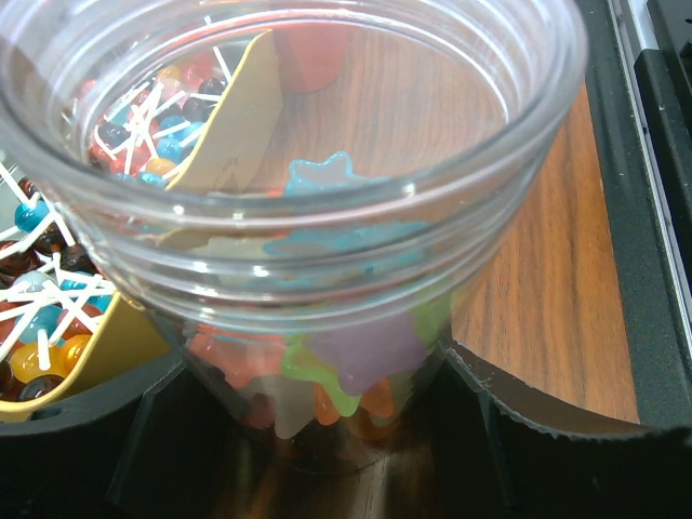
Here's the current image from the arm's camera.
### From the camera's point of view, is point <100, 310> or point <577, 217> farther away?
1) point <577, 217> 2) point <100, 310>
1) point <577, 217>

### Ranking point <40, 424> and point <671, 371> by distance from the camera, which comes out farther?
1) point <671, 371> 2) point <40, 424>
1) point <671, 371>

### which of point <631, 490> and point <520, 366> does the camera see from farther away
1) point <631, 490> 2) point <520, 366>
2) point <520, 366>

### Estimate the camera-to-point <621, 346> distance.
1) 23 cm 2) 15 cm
2) 15 cm

